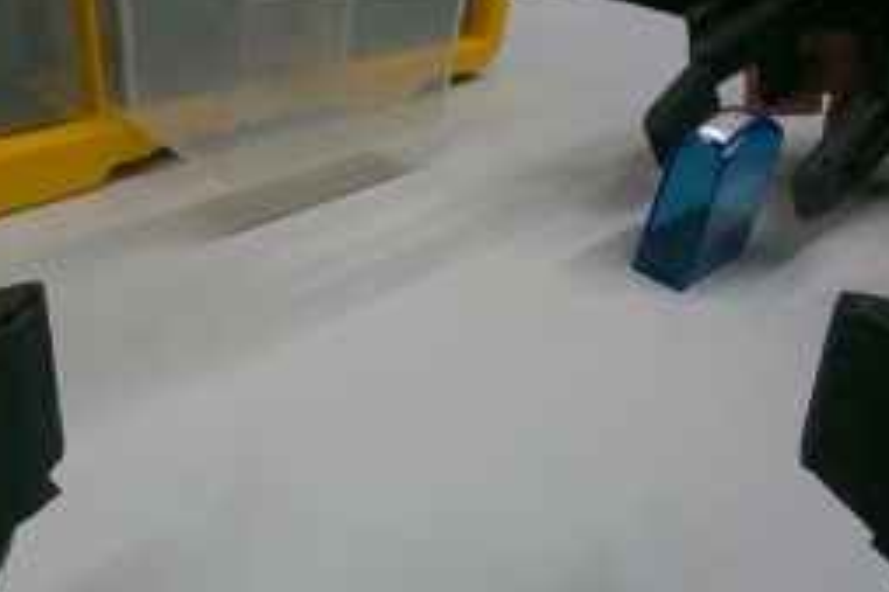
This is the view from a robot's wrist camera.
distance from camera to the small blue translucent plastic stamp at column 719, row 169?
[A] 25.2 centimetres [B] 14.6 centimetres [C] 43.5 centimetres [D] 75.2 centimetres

[A]

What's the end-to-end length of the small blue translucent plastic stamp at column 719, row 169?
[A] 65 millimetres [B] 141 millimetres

[A]

